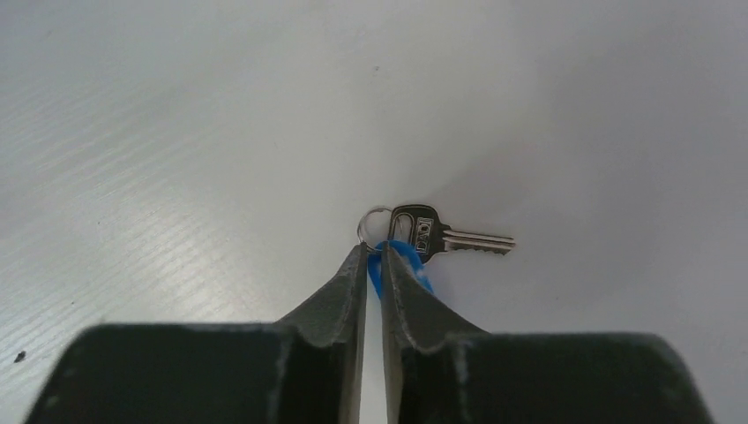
- tool tip to the blue tag (centimetres): 1.8
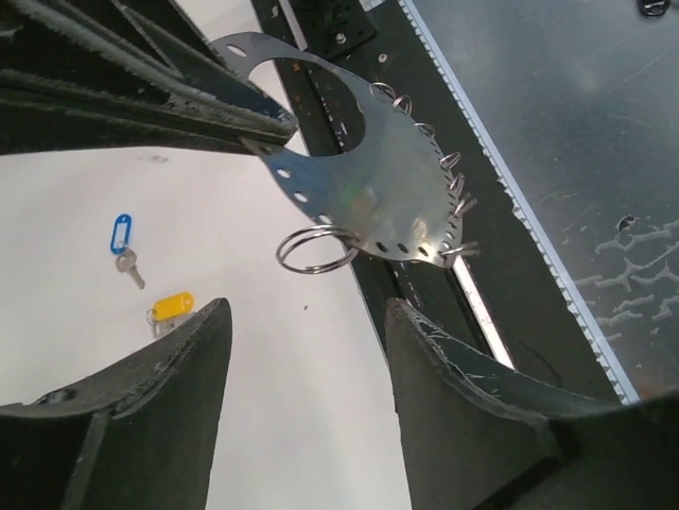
- tool tip to the yellow key (centimetres): 35.4
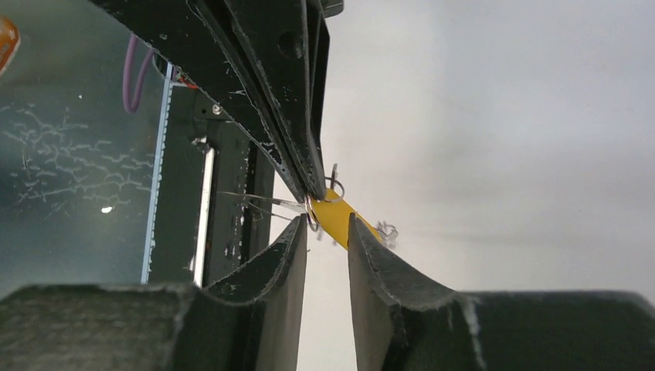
- tool tip to the yellow key (centimetres): 1.1
